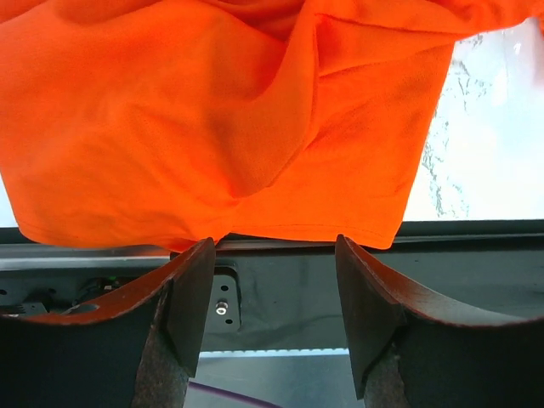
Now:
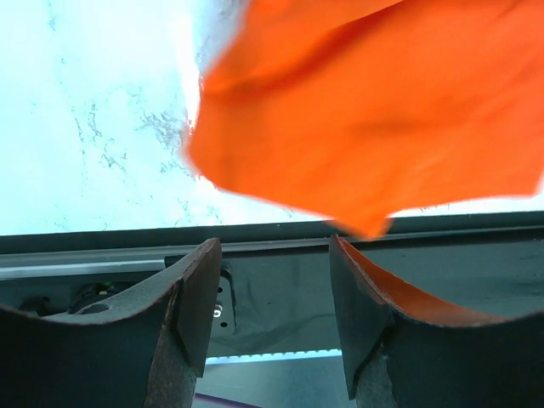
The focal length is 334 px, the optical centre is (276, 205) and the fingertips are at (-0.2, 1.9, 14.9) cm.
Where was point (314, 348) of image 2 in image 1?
[319, 346]
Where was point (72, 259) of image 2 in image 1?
[78, 252]
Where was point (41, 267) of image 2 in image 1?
[47, 259]
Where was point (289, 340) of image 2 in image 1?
[294, 338]
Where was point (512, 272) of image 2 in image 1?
[529, 280]
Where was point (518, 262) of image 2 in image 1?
[535, 270]
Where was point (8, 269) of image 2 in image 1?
[14, 259]
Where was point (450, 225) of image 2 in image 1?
[467, 229]
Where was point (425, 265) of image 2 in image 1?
[439, 270]
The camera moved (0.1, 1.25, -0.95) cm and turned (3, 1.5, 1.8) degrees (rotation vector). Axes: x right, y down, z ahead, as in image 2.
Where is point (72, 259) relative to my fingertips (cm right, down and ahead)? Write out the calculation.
In image 1: (78, 252)
Lens distortion: small
With the camera's turn undone = (78, 252) rotated by (-3, -1.5, -1.8) degrees = (66, 277)
Parallax in y = 277 - 259 = 18 px
Pixels from centre = 277 - 205 = 72 px
Depth = (focal length · move down - pixels from centre · move ahead) / parallax = (334 · 1.25 - 72 · (-0.95)) / 18 = (417.5 - (-68.4)) / 18 = 485.9 / 18 = 27.0 cm
Right of the camera ≈ -16.7 cm
Down from the camera ≈ 4.4 cm
Offset = (right, down, depth) - fingertips = (-16.7, 4.4, 27.0) - (-0.2, 1.9, 14.9) = (-16.5, 2.5, 12.1) cm
Between the fingers? no
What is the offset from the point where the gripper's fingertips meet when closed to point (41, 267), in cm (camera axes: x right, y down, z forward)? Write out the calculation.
In image 1: (47, 259)
Lens distortion: small
With the camera's turn undone = (47, 259) rotated by (-3, -1.5, -1.8) degrees = (34, 286)
Parallax in y = 286 - 267 = 19 px
Pixels from centre = 286 - 205 = 81 px
Depth = (focal length · move down - pixels from centre · move ahead) / parallax = (334 · 1.25 - 81 · (-0.95)) / 19 = (417.5 - (-76.95)) / 19 = 494.45 / 19 = 26.0 cm
Right of the camera ≈ -18.6 cm
Down from the camera ≈ 4.9 cm
Offset = (right, down, depth) - fingertips = (-18.6, 4.9, 26.0) - (-0.2, 1.9, 14.9) = (-18.4, 3.0, 11.1) cm
Between the fingers? no
